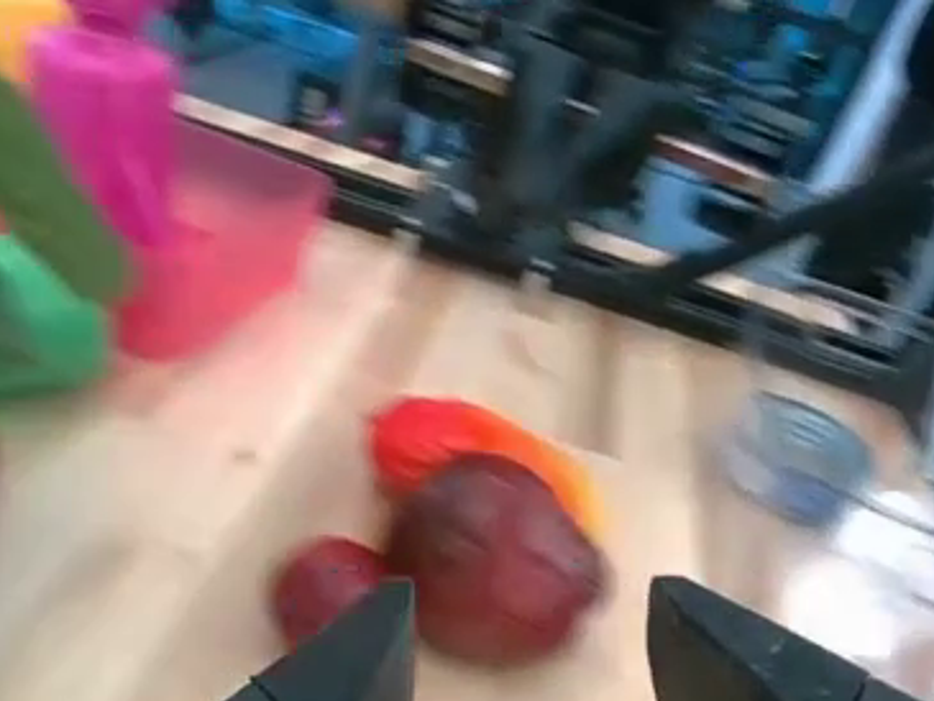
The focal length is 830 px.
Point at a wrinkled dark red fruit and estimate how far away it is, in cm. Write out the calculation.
Pixel: (492, 548)
Edges: (422, 482), (554, 648)
Apparent size = √((554 - 422)² + (648 - 482)²) = 212 px
Physical size ≈ 8.1 cm
Depth = focal length · physical size / apparent size = 830 · 8.1 / 212 = 31.7 cm
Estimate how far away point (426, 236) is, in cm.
66.0
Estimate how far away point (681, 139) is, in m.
0.363
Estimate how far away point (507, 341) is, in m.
0.581
